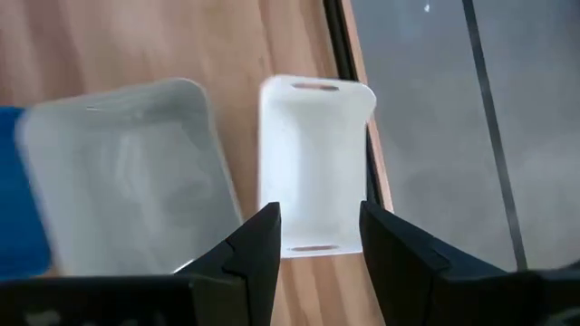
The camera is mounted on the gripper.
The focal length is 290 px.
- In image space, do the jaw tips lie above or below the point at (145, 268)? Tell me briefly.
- In the picture, the jaw tips are above the point at (145, 268).
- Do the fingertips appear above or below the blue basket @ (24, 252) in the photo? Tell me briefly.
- The fingertips appear above the blue basket @ (24, 252) in the photo.
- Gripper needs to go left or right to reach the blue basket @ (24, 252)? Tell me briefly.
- I'd say left.
